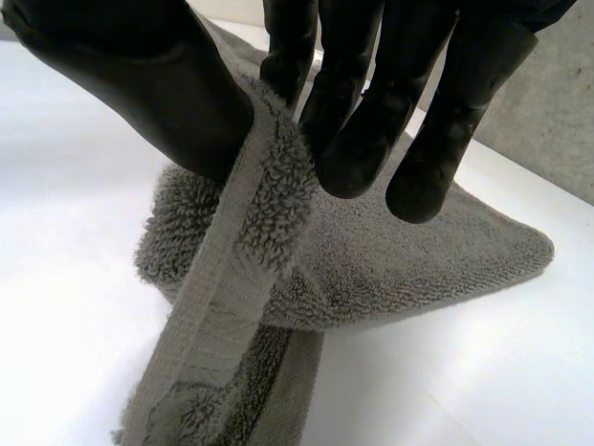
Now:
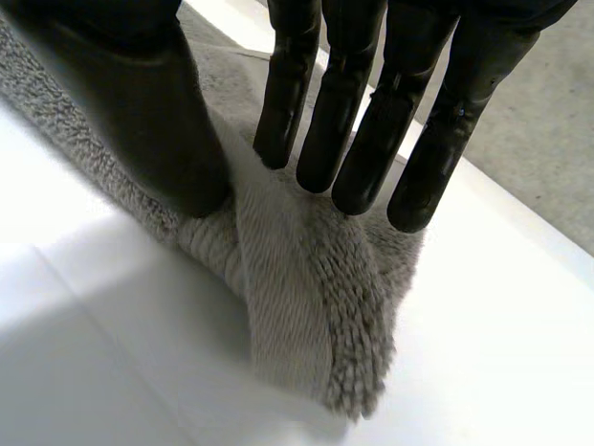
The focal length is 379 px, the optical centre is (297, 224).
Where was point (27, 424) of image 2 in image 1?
out of view
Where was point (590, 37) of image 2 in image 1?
out of view
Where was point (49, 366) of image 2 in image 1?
out of view
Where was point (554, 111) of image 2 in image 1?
out of view
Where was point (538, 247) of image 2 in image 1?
out of view
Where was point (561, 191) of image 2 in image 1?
out of view
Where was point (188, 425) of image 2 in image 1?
out of view
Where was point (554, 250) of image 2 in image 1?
out of view
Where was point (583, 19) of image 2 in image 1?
out of view
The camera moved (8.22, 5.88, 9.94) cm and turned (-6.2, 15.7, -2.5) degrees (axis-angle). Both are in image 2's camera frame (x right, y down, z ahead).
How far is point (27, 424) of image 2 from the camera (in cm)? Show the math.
Same point in image 1: out of view, so can't triangulate
Estimated depth: about 7.8 cm
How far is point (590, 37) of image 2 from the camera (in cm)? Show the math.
Same point in image 1: out of view, so can't triangulate
Estimated depth: about 43.9 cm
